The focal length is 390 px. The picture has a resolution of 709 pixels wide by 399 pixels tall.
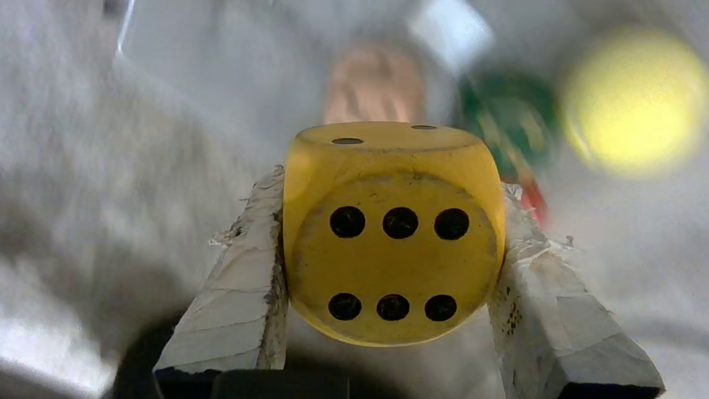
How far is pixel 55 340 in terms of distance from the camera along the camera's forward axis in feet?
1.772

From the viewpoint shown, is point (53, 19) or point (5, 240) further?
point (5, 240)

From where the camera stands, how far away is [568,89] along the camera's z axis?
0.670ft

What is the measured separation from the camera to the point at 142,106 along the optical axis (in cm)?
28.4

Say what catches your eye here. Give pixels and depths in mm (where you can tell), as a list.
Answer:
- yellow die (393, 229)
- tennis ball (638, 99): 178 mm

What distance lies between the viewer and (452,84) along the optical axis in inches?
9.43

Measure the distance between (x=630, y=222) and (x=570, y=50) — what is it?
0.146m

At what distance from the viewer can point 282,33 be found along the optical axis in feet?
0.781

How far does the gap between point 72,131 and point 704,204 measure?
0.468 meters

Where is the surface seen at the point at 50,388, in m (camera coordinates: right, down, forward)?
(-0.532, 0.332, 0.667)

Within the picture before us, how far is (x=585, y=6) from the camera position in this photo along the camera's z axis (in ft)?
0.676

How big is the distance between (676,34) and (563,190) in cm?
10.9

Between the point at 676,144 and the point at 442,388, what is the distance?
386 mm

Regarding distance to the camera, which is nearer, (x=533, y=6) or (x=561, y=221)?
(x=533, y=6)

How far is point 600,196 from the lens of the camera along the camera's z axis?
10.85 inches

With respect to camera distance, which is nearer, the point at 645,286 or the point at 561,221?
the point at 561,221

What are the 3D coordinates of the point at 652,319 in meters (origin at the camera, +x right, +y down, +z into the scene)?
(0.265, 0.107, 0.347)

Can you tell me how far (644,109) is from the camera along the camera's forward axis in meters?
0.178
